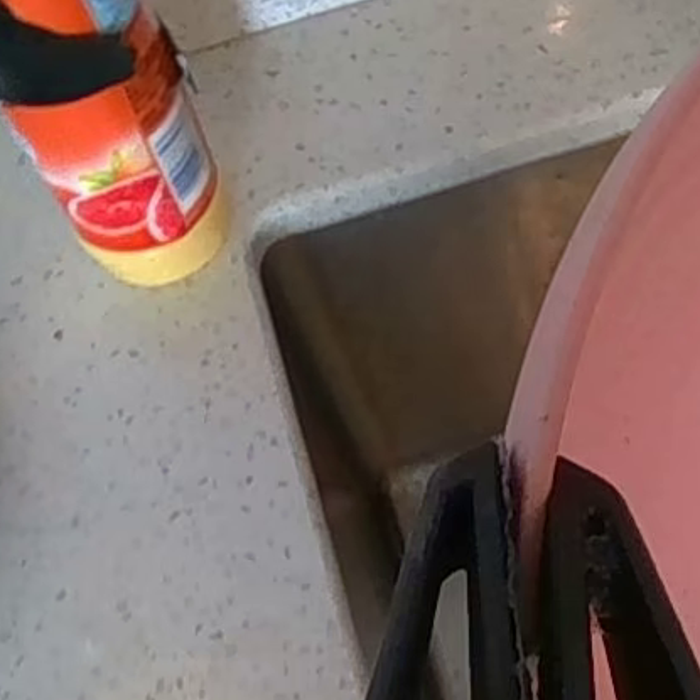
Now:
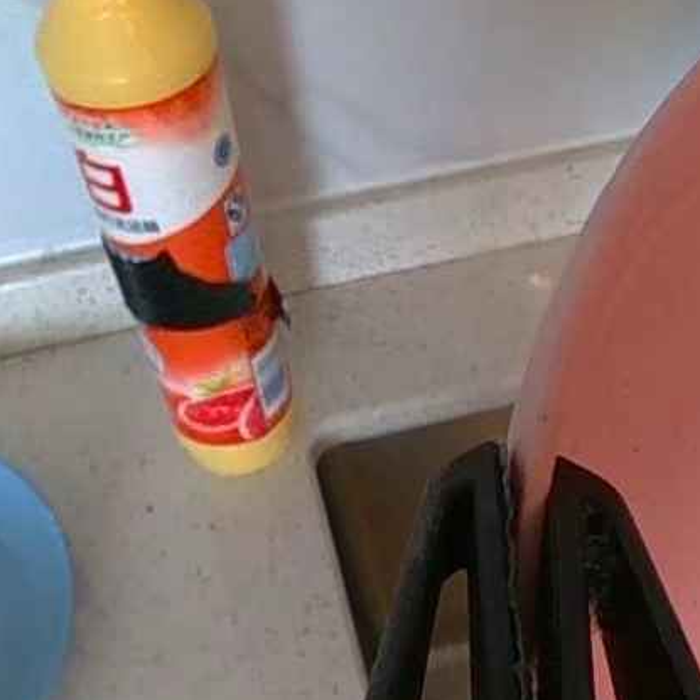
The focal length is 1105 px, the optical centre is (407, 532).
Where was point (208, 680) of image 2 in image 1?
[135, 547]
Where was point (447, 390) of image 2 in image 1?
[414, 159]
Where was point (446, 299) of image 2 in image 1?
[409, 37]
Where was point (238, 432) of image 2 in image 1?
[149, 233]
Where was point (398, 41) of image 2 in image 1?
out of view
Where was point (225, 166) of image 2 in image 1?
out of view
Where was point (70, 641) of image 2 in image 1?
out of view
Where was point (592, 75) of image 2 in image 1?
out of view
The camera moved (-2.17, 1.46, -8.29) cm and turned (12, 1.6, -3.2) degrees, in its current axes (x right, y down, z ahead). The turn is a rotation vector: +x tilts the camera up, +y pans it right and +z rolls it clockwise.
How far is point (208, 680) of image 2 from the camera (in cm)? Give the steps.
In image 1: (135, 547)
Lens distortion: small
With the camera's turn undone = (135, 547) rotated by (-12, -1.6, 3.2) degrees = (88, 767)
Parallax in x = 88 - 208 = -120 px
Pixels from centre = 88 - 407 = -319 px
Depth = (focal length * move right - pixels from centre * move ahead) / parallax = (1105 * (-2.17) - (-319) * (-8.29)) / (-120) = (-2397.85 - 2644.51) / (-120) = -5042.36 / (-120) = 42.0 cm
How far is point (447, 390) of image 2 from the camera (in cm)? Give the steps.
In image 1: (414, 159)
Lens distortion: small
With the camera's turn undone = (414, 159) rotated by (-12, -1.6, 3.2) degrees = (397, 403)
Parallax in x = 397 - 447 = -50 px
Pixels from centre = 397 - 407 = -10 px
Depth = (focal length * move right - pixels from centre * move ahead) / parallax = (1105 * (-2.17) - (-10) * (-8.29)) / (-50) = (-2397.85 - 82.9) / (-50) = -2480.75 / (-50) = 49.6 cm
